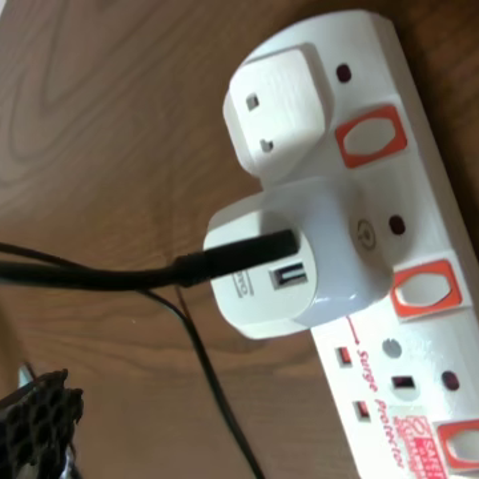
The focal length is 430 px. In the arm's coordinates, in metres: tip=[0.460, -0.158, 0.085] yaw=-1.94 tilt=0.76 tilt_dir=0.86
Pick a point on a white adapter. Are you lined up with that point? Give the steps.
White adapter: at (304, 290)
Spot straight below the gripper: (407, 310)
Gap right in the picture ≈ -0.018 m
Gap up in the picture ≈ 0.011 m
Picture right, in the arm's axes = (cos(yaw), sin(yaw)) = (cos(-1.94), sin(-1.94)) = (-0.361, -0.933)
Picture up, in the arm's axes = (-sin(yaw), cos(yaw)) = (0.933, -0.361)
Move = gap right × picture right + gap up × picture up = -0.018 × (-0.361, -0.933) + 0.011 × (0.933, -0.361) = (0.017, 0.013) m
New position = tip + move = (0.460, -0.158) + (0.017, 0.013) = (0.477, -0.145) m
Distance to move = √(0.017² + 0.013²) = 0.021 m
Lined up (within 0.02 m)? 0.021 ≥ 0.02, so no
